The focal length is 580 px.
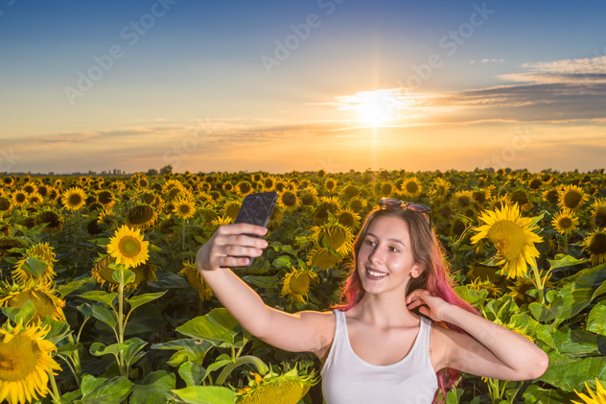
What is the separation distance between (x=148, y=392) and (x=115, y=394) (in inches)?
6.5

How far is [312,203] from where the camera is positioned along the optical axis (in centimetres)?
931

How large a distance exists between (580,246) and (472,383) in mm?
2094

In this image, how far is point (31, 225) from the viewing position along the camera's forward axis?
7184 millimetres

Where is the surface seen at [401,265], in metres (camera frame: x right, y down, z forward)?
(0.49, 0.32, 2.82)

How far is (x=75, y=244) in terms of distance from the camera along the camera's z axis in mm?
7061

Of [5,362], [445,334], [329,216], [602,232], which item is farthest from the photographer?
[329,216]

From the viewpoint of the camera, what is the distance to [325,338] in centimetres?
283

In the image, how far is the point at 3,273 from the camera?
21.5 ft

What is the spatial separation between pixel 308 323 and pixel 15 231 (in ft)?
13.8

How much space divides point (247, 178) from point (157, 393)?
14.4 meters

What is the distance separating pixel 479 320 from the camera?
242cm

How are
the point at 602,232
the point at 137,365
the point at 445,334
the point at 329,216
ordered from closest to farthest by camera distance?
the point at 445,334 < the point at 137,365 < the point at 602,232 < the point at 329,216

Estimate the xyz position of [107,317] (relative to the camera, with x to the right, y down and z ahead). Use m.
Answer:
(-0.85, 0.51, 2.65)

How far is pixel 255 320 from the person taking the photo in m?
2.46

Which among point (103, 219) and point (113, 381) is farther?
point (103, 219)

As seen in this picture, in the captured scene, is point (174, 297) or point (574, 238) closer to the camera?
point (174, 297)

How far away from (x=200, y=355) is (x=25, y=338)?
24.3 inches

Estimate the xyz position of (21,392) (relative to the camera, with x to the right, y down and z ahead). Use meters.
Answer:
(-1.00, 0.69, 2.20)

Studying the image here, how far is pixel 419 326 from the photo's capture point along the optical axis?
2831mm

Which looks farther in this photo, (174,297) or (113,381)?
(174,297)

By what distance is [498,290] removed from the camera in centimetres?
362

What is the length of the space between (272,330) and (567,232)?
14.3ft
